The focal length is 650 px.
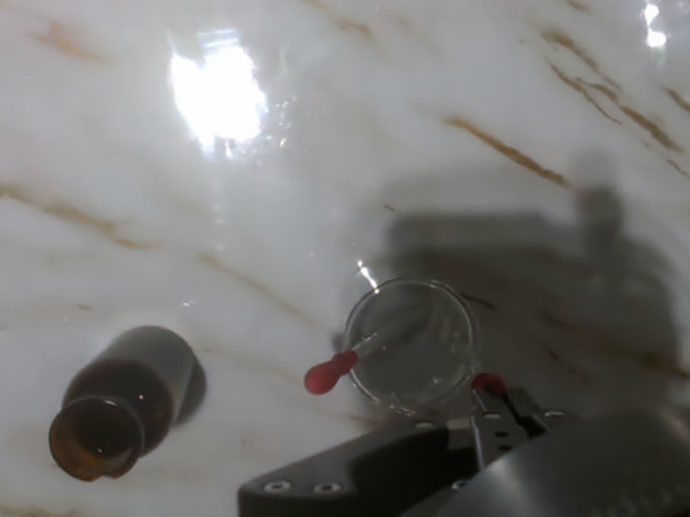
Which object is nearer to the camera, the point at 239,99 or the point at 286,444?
the point at 239,99

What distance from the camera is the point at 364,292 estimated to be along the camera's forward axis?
1.362ft

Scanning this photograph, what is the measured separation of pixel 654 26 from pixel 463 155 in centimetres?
14.5

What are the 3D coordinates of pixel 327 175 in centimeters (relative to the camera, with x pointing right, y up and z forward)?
(-1.1, 5.1, 40.2)

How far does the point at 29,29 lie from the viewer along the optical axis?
0.380m

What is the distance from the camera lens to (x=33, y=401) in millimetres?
415

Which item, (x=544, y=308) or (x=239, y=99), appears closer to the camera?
(x=239, y=99)

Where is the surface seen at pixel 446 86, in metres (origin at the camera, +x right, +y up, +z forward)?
(0.062, 0.106, 0.397)

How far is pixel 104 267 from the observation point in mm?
404

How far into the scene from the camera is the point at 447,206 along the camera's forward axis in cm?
40.9

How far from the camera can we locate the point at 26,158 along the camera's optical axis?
392mm

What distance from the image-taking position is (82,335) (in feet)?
1.346

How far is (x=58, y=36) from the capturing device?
382 millimetres

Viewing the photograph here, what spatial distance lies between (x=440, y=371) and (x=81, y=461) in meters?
0.214

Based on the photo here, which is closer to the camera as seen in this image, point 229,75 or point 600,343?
point 229,75

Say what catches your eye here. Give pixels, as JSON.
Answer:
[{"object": "clear round glass dish", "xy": [413, 345]}]

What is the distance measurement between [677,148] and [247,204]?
10.96 inches

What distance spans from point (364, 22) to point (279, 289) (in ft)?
0.558
